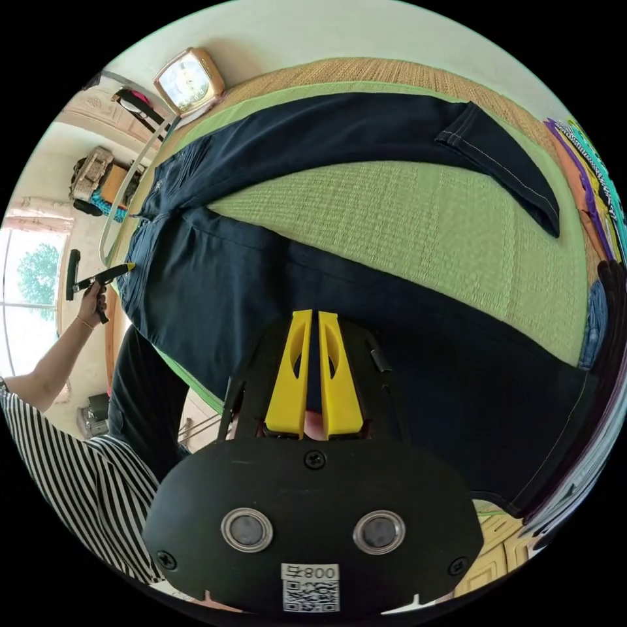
The surface at [178, 230] is how far from the camera? -> 11.5 inches
What's the distance to the surface at [405, 245] from the camera position? -> 7.1 inches
Please report the distance between the lens and the surface at [208, 196]. -> 10.4 inches
So how far away from us is the surface at [298, 469] in this picture? -> 1.7 inches
Find the distance between the surface at [363, 250] and the camera. -> 7.6 inches
